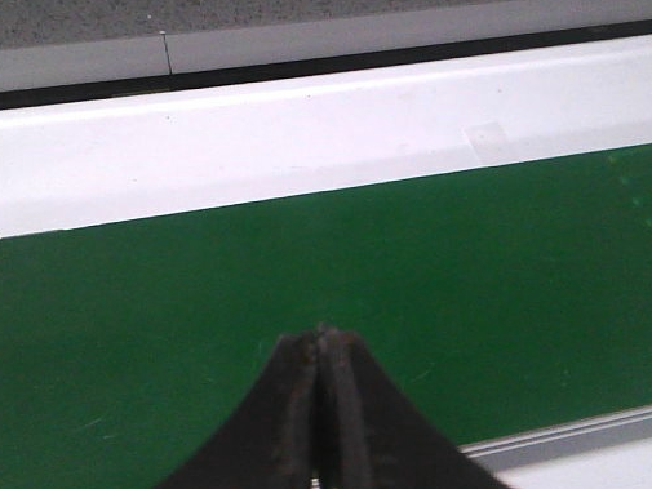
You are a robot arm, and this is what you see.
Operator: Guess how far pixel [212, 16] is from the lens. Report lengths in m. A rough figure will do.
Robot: 0.44
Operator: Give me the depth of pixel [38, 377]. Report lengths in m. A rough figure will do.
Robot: 0.29
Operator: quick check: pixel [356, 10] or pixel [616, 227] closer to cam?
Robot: pixel [616, 227]
